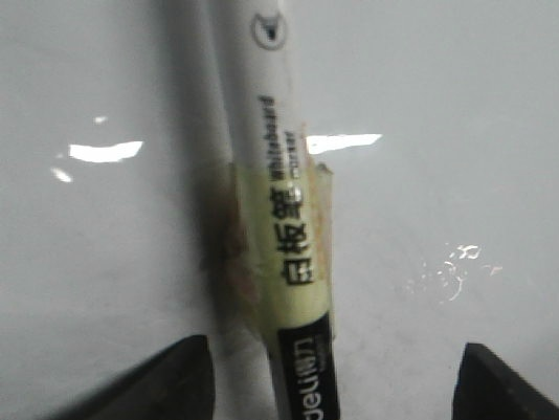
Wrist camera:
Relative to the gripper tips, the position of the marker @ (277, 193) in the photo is higher.
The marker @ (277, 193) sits 5 centimeters from the gripper's fingertips.
